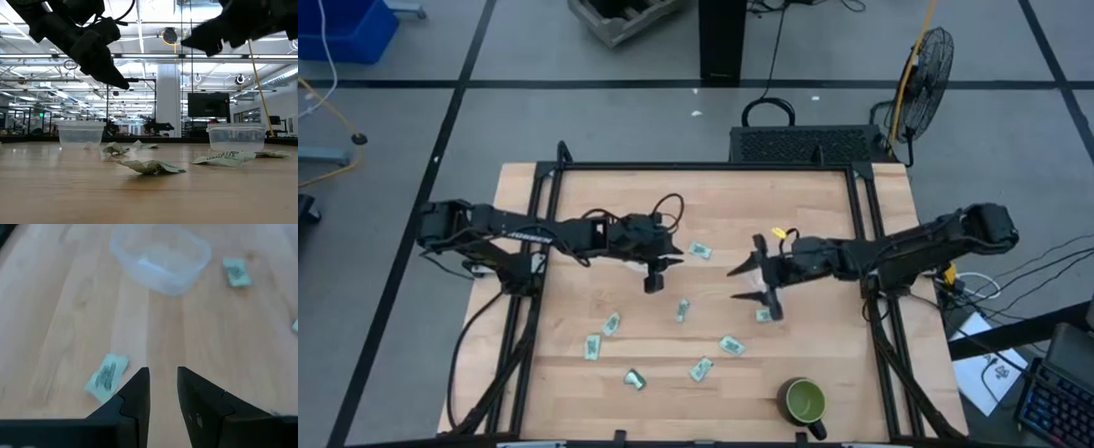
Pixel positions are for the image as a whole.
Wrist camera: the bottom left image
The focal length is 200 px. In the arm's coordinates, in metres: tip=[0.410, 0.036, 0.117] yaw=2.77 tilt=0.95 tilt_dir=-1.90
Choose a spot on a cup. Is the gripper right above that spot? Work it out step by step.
Cup: pixel (159, 258)
Going straight down, the gripper lands at: (160, 421)
Gap right in the picture ≈ 0.011 m
Gap up in the picture ≈ 0.251 m
Picture right, in the arm's axes = (cos(yaw), sin(yaw)) = (cos(2.77), sin(2.77)) = (-0.932, 0.363)
Picture up, in the arm's axes = (-sin(yaw), cos(yaw)) = (-0.363, -0.932)
Move = gap right * picture right + gap up * picture up = 0.011 * (-0.932, 0.363) + 0.251 * (-0.363, -0.932) = (-0.101, -0.230) m
Goal = tip + move = (0.410, 0.036) + (-0.101, -0.230) = (0.309, -0.194) m
Distance to move = sqrt((-0.101)^2 + (-0.230)^2) = 0.251 m
Lined up (within 0.02 m)? 0.251 >= 0.02, so no
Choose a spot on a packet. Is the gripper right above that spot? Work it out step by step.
Packet: pixel (107, 373)
Going straight down, the gripper lands at: (160, 421)
Gap right in the picture ≈ -0.061 m
Gap up in the picture ≈ 0.054 m
Picture right, in the arm's axes = (cos(yaw), sin(yaw)) = (cos(2.77), sin(2.77)) = (-0.932, 0.363)
Picture up, in the arm's axes = (-sin(yaw), cos(yaw)) = (-0.363, -0.932)
Move = gap right * picture right + gap up * picture up = -0.061 * (-0.932, 0.363) + 0.054 * (-0.363, -0.932) = (0.037, -0.072) m
Goal = tip + move = (0.410, 0.036) + (0.037, -0.072) = (0.447, -0.036) m
Distance to move = sqrt(0.037^2 + (-0.072)^2) = 0.081 m
Lined up (within 0.02 m)? 0.081 >= 0.02, so no
